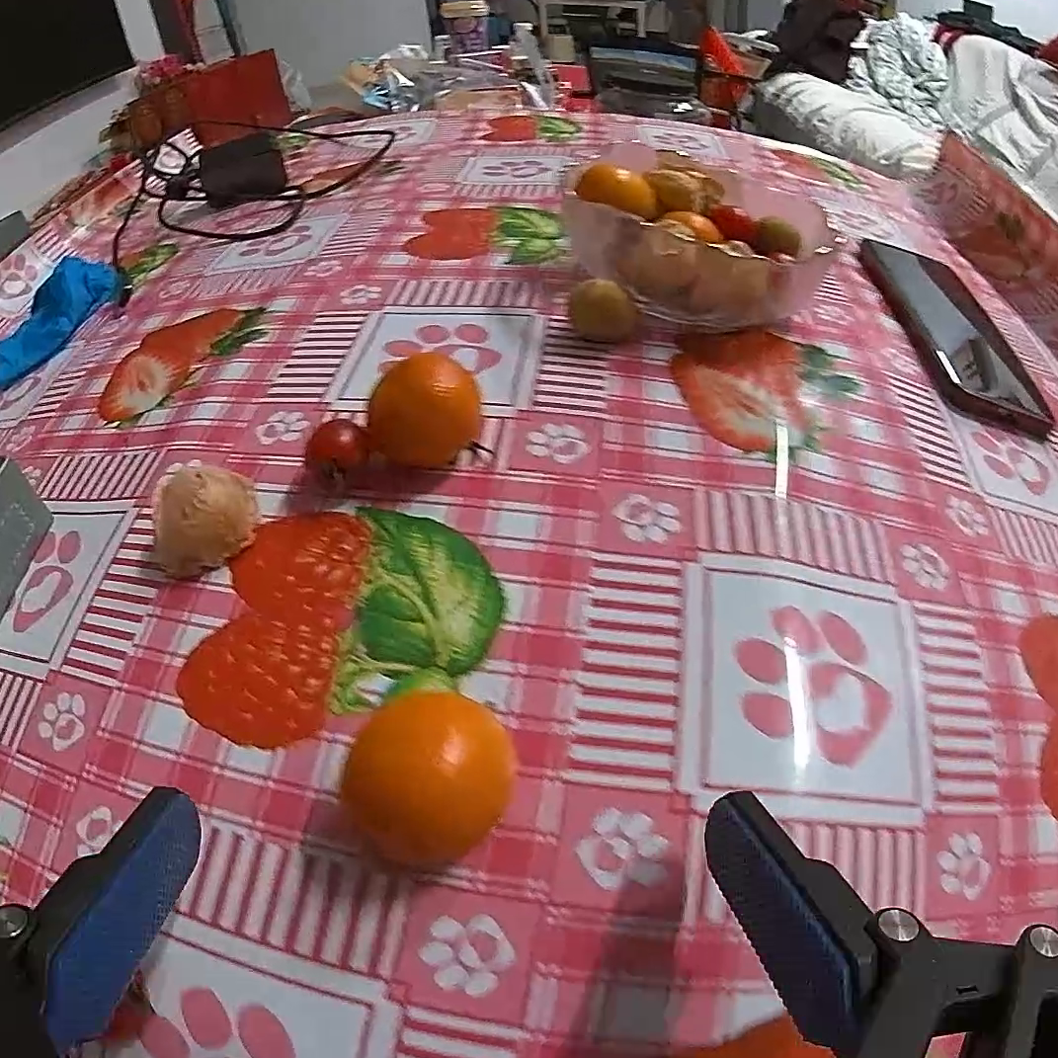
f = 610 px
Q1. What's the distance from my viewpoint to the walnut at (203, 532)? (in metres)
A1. That's 0.164m.

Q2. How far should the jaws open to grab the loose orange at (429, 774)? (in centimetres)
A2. Around 3.2cm across.

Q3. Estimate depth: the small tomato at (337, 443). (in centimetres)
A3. 17.3cm.

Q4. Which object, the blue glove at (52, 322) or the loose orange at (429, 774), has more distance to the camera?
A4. The blue glove, by depth.

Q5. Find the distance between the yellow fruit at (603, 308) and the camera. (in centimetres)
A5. The yellow fruit at (603, 308) sits about 20.0cm away.

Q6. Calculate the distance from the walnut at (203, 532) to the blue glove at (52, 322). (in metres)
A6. Estimated: 0.258m.

